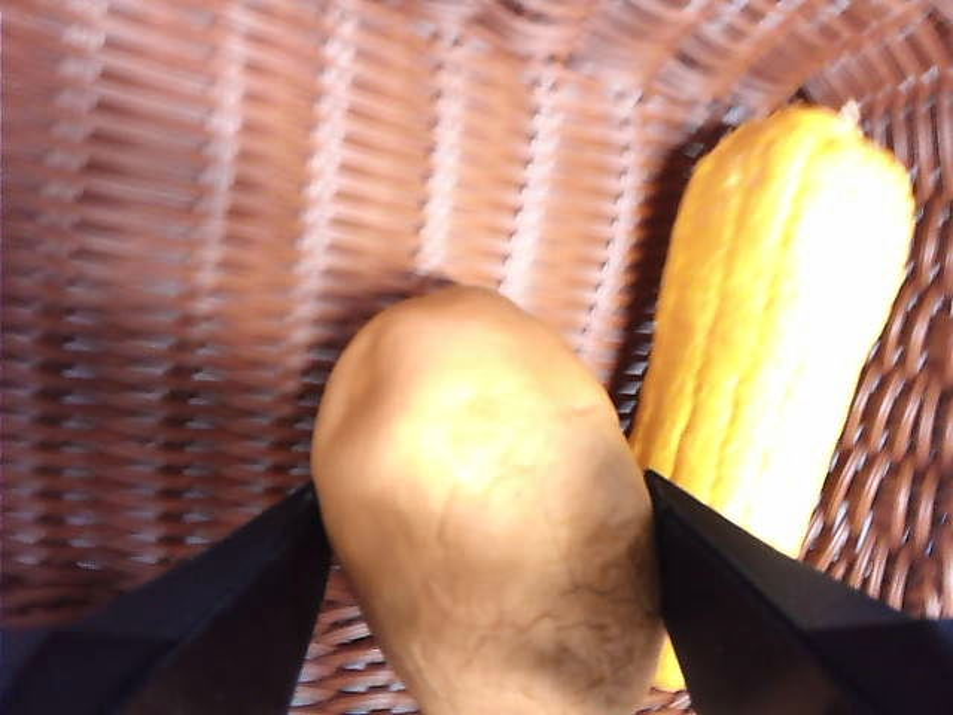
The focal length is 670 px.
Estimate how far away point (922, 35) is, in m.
0.152
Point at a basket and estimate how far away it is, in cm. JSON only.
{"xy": [236, 175], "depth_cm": 13.7}
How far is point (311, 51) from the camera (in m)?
0.137
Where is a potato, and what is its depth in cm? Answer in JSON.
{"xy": [487, 510], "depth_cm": 9.6}
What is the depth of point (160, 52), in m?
0.127
